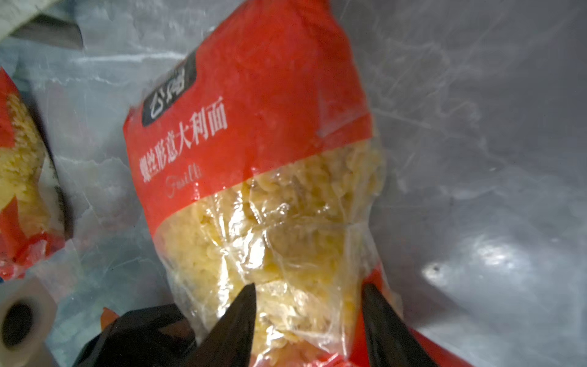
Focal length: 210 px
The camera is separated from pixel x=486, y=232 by 10 cm.
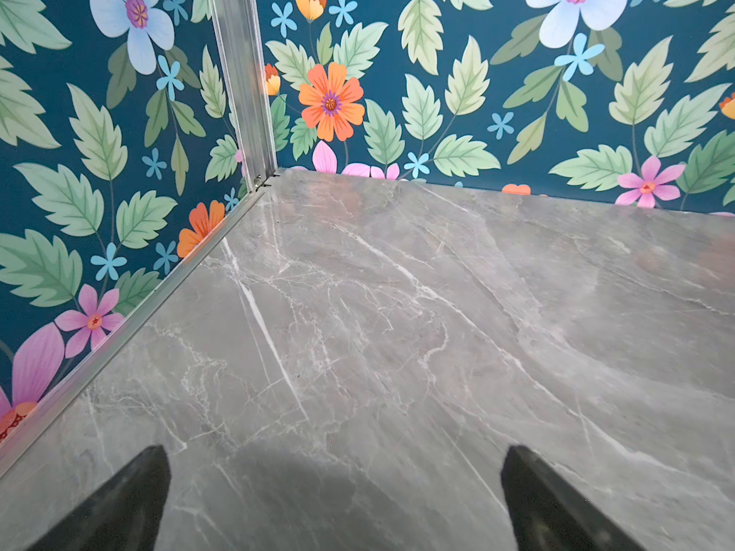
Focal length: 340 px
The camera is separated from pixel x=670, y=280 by 30 cm.
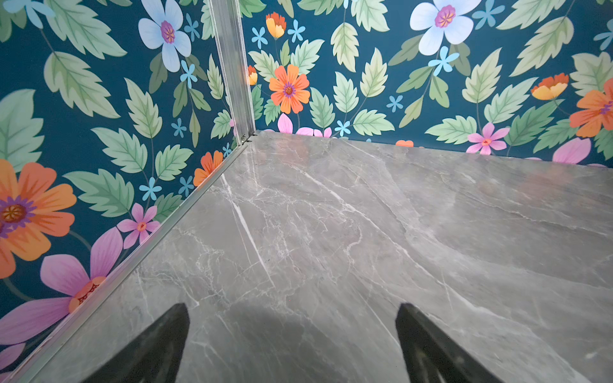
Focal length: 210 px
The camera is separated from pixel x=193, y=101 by 37 cm.
